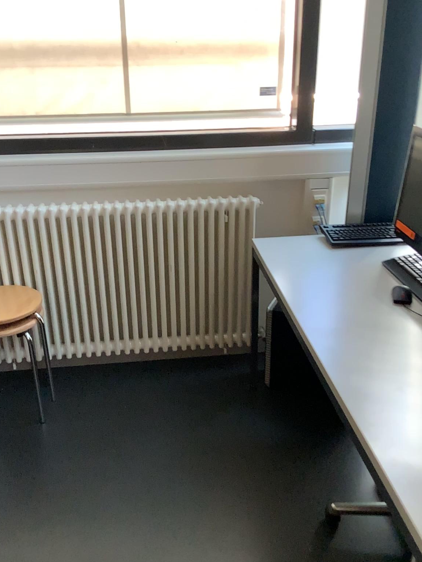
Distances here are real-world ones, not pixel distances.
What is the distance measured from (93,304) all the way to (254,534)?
128cm

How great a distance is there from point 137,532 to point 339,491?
735 millimetres

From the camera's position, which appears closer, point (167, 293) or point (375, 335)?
point (375, 335)

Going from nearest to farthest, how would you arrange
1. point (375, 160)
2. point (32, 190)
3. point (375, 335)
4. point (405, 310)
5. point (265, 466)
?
point (375, 335), point (405, 310), point (265, 466), point (375, 160), point (32, 190)

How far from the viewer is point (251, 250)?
2.66 metres

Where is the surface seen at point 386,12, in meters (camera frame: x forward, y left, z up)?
(2.14, -0.64, 0.99)

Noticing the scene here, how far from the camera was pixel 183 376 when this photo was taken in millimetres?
2805

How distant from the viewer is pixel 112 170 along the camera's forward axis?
2.52m

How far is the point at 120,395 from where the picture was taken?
2.66 meters

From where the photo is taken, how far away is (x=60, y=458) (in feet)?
7.42

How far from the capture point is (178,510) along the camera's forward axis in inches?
79.4

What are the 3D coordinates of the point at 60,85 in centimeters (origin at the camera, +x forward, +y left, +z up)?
(258, 67, 87)

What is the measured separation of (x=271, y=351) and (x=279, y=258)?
600mm

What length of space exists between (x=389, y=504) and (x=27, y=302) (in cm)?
176

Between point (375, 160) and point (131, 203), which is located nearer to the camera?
point (375, 160)

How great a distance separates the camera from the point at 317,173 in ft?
8.64

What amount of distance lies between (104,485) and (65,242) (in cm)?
107

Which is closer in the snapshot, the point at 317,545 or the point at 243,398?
the point at 317,545

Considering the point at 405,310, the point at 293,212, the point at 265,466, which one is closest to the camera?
the point at 405,310

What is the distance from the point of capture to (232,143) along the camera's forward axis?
2.56 metres

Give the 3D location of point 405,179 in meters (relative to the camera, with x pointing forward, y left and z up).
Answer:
(2.04, -0.68, 0.35)

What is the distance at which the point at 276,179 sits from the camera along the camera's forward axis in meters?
2.62

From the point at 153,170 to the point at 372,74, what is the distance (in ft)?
3.17
